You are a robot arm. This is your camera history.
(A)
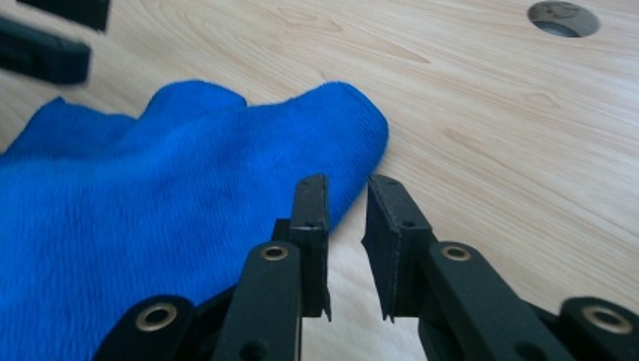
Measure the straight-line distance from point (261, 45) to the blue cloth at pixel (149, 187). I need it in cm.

14.3 centimetres

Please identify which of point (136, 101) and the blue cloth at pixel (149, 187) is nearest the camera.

the blue cloth at pixel (149, 187)

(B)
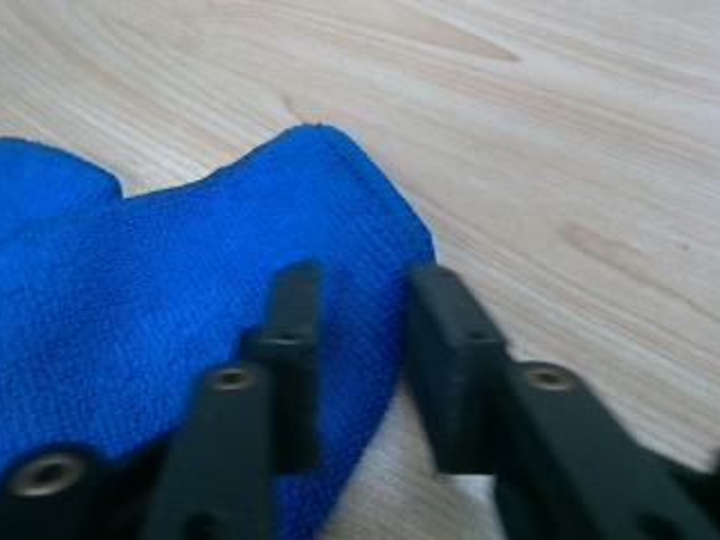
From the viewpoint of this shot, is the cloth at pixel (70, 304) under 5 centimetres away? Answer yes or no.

no

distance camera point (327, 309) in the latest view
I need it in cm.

9.4 centimetres

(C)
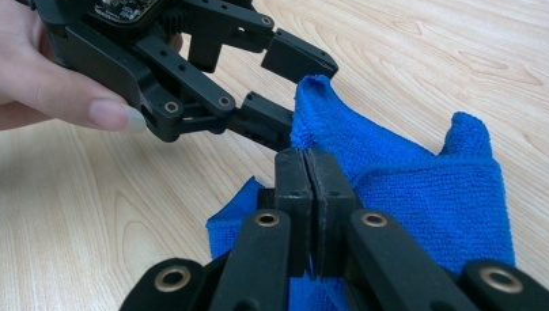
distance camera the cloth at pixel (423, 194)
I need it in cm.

9.7 centimetres

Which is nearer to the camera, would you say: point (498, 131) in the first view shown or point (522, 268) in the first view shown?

point (522, 268) in the first view shown

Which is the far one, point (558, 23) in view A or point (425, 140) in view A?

point (558, 23) in view A

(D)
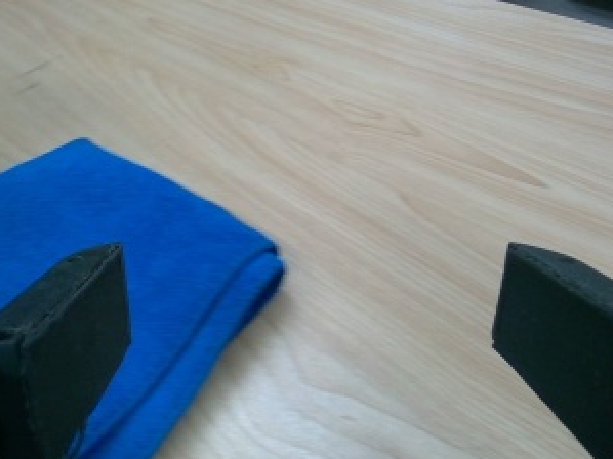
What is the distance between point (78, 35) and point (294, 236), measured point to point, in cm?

27.7 centimetres

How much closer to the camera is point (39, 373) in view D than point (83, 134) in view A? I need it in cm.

12.8 centimetres

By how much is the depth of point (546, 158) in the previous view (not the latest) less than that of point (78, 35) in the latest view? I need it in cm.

17.9 centimetres

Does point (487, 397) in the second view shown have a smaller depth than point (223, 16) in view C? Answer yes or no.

yes

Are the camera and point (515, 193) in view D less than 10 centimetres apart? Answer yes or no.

no

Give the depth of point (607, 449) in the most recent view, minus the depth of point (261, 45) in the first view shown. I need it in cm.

-17.1 centimetres

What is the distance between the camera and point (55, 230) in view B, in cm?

9.3 centimetres

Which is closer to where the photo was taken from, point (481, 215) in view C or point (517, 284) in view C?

point (517, 284) in view C

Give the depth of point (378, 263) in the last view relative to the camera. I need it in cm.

21.0 centimetres

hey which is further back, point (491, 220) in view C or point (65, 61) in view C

point (65, 61) in view C

